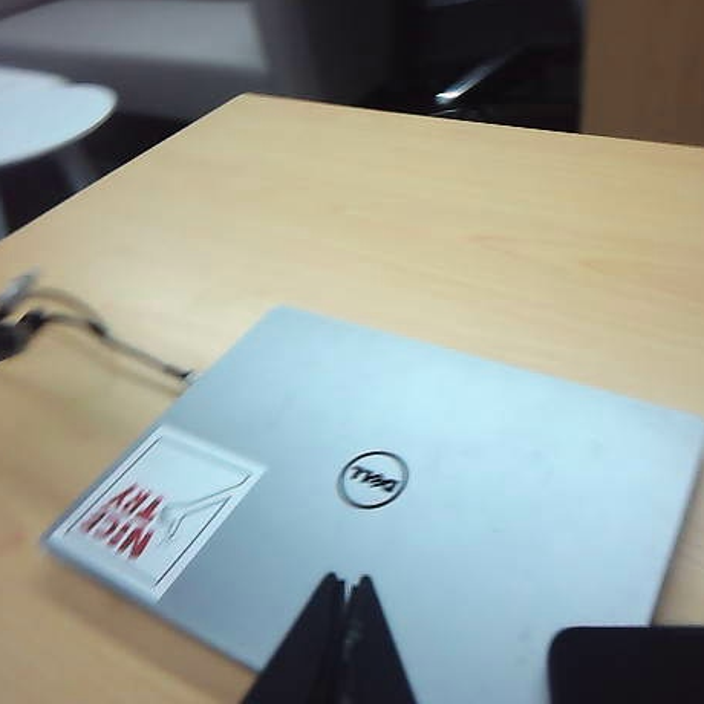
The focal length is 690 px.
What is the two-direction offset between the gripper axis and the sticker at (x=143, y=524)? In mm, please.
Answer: The sideways and vertical offset from the gripper's axis to the sticker at (x=143, y=524) is 152 mm to the left and 220 mm down.
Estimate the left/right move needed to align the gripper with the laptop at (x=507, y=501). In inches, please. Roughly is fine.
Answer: 2 in to the right.
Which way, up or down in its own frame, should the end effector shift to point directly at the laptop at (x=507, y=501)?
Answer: In gripper coordinates, pointing straight at the laptop at (x=507, y=501) requires the gripper to move down.
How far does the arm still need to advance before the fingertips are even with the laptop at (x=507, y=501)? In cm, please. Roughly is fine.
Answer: The laptop at (x=507, y=501): 21 cm.
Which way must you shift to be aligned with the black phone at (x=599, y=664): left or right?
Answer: For the black phone at (x=599, y=664), it's right.
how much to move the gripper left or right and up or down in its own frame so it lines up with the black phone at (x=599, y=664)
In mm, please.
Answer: You'd move 84 mm to the right and 193 mm down.
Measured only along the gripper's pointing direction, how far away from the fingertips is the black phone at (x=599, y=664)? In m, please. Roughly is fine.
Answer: That'd be 0.12 m.
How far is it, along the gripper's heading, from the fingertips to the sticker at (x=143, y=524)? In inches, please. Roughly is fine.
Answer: 9 in forward.
